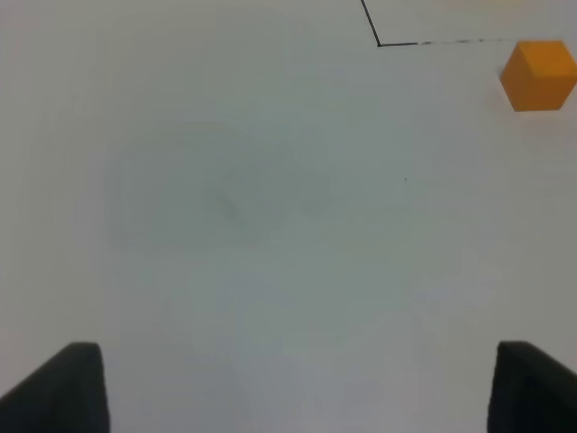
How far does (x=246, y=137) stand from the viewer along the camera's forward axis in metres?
0.454

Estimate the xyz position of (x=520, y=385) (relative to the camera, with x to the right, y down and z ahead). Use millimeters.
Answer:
(40, 29, 106)

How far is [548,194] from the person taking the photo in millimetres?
444

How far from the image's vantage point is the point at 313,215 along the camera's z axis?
0.415 meters

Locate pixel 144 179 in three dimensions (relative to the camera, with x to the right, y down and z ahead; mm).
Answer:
(-99, -25, 423)

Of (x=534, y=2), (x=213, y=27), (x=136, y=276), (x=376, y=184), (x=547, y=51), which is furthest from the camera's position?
(x=534, y=2)

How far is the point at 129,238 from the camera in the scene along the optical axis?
39.3cm

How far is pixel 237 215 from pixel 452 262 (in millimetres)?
144

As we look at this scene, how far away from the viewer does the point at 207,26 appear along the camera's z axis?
1.728 feet

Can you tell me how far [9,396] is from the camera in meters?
0.101

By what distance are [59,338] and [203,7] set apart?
32.3 cm

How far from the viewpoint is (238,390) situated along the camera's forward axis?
1.112 feet

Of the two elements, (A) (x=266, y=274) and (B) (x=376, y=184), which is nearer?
(A) (x=266, y=274)

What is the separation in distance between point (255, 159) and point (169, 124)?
0.071m

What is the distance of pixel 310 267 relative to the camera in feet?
1.281

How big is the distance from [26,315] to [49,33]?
259mm

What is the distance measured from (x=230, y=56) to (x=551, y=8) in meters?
0.311

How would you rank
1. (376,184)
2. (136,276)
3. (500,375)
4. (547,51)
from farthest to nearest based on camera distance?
(547,51), (376,184), (136,276), (500,375)

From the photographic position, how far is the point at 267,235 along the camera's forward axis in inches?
15.86

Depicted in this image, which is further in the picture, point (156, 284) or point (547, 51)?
point (547, 51)

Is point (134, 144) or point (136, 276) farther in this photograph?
point (134, 144)

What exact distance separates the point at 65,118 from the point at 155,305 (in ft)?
0.563

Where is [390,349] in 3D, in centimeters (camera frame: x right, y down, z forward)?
(6.0, 7.7, 36.2)
